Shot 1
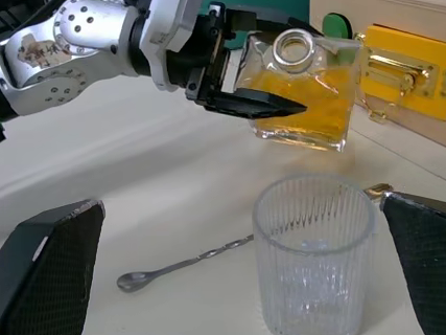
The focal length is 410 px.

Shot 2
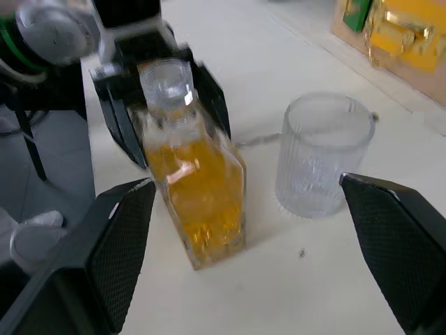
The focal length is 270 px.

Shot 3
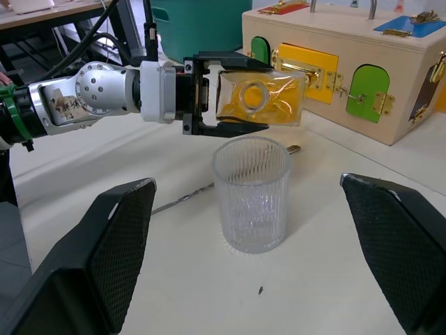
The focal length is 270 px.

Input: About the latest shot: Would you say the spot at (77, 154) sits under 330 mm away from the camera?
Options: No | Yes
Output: No
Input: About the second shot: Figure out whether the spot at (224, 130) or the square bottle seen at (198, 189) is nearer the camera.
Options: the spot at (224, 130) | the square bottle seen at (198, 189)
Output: the square bottle seen at (198, 189)
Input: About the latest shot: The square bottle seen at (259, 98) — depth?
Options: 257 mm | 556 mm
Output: 257 mm
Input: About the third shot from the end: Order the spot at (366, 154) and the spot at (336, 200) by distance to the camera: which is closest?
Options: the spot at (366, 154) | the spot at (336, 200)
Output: the spot at (336, 200)
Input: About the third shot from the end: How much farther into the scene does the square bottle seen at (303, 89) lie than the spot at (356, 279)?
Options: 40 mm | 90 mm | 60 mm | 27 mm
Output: 90 mm
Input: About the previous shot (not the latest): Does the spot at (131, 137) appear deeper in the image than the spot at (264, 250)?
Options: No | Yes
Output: No
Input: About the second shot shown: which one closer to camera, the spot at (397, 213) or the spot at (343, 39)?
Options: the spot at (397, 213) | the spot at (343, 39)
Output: the spot at (397, 213)
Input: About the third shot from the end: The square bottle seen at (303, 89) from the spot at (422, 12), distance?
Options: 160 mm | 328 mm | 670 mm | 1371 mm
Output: 160 mm
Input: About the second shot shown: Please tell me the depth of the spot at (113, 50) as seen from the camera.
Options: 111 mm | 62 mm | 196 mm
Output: 196 mm
